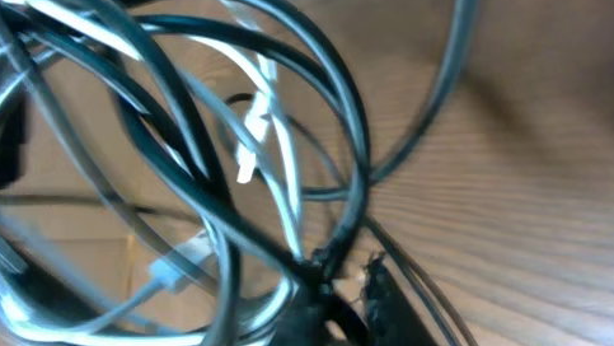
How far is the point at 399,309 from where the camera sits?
78 mm

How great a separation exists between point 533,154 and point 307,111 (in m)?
0.186

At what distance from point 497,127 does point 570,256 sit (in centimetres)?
6.0

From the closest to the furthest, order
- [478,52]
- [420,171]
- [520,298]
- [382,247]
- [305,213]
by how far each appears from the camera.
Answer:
[520,298] < [478,52] < [420,171] < [382,247] < [305,213]

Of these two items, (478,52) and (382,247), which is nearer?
(478,52)

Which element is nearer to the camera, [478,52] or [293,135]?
[478,52]

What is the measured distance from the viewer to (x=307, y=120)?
0.316m

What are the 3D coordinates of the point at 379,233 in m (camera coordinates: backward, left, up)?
(-0.237, -0.042, -0.035)

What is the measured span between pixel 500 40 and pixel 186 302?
49.6 cm

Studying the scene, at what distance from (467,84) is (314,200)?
5.70 inches

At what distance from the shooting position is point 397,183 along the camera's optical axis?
227 mm

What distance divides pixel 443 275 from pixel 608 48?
118mm

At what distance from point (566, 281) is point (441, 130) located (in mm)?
87

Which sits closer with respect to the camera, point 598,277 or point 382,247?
point 598,277

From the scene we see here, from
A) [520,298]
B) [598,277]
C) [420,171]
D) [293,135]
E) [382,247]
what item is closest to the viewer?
[598,277]

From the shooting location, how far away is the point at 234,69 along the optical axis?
463 millimetres

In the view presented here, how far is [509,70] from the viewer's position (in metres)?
0.171

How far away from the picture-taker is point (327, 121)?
0.957 feet

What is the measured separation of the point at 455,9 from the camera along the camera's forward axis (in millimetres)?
198

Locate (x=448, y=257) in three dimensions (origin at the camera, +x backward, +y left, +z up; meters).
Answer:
(-0.194, -0.067, -0.040)

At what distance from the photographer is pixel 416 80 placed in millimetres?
218

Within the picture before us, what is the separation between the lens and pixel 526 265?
160mm

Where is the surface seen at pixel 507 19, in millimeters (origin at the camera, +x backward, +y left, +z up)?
(-172, -88, 67)
